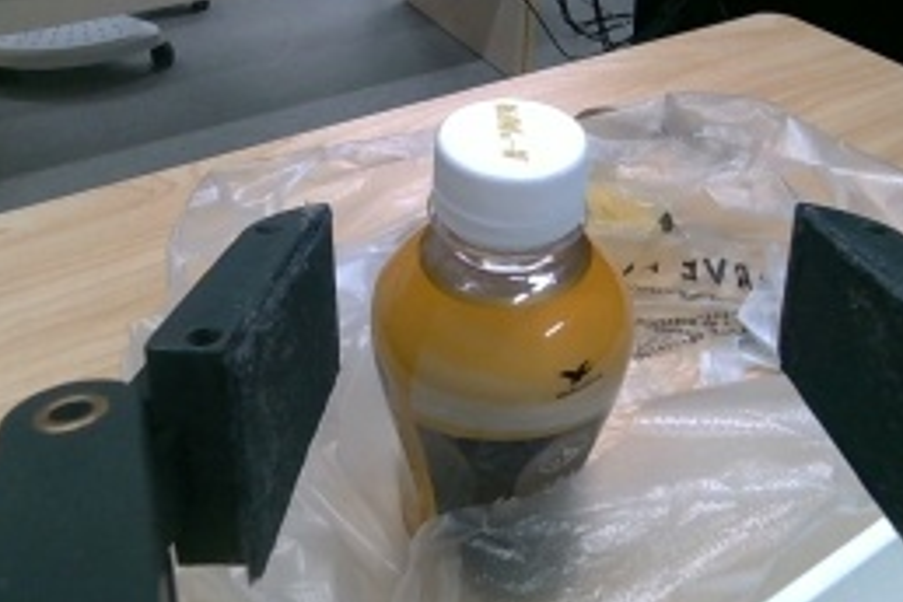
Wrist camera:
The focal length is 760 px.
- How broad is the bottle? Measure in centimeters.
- 5.4 centimetres
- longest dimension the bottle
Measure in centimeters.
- 8.5 centimetres
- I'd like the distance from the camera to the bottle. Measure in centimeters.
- 14.9 centimetres
